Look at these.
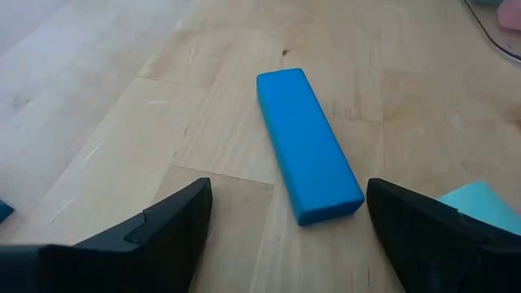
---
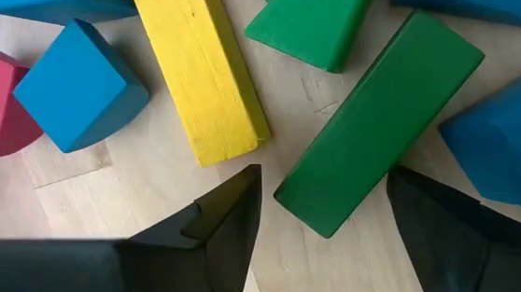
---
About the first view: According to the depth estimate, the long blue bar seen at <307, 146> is 0.11 m from the camera.
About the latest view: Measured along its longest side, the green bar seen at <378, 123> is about 0.07 m.
